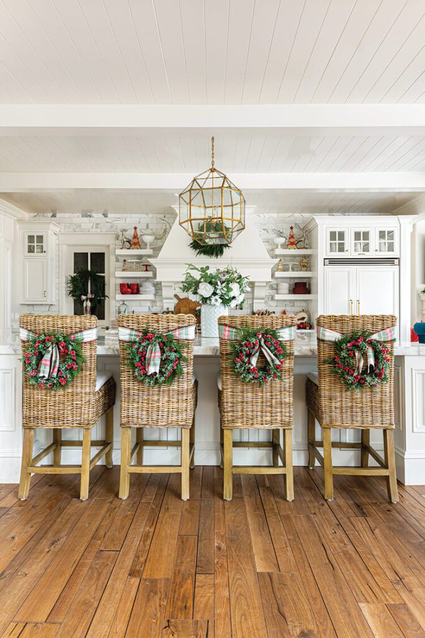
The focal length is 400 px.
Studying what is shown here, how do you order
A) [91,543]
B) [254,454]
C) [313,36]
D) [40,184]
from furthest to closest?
[40,184] → [254,454] → [313,36] → [91,543]

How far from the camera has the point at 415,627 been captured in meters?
1.37

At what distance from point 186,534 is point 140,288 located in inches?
158

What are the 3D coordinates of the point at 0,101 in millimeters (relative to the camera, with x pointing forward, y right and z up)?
(2928, -1550, 1588)

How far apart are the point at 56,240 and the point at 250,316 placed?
4.42 meters

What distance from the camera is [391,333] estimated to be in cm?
229

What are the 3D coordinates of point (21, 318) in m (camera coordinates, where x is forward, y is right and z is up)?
(2.32, -1.11, 0.01)

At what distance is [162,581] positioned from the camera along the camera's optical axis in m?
1.61

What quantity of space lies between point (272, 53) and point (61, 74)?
4.41ft

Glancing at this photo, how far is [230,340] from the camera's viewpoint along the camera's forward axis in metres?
2.32

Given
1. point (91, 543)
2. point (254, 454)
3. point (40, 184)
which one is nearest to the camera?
point (91, 543)

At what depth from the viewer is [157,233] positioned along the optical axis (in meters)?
5.75

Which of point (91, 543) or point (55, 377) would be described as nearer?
point (91, 543)

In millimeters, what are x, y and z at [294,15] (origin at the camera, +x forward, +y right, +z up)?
(2090, 428, 1581)

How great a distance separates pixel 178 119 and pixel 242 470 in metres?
2.47

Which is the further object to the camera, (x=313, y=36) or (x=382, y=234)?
(x=382, y=234)

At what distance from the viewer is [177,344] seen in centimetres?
228

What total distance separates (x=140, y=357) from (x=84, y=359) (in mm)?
338

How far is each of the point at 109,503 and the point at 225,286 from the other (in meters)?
1.59

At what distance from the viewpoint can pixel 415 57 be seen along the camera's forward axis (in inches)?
96.6

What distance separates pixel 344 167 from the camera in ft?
13.9

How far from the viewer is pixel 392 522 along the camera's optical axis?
211 cm

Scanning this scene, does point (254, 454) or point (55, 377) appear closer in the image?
point (55, 377)
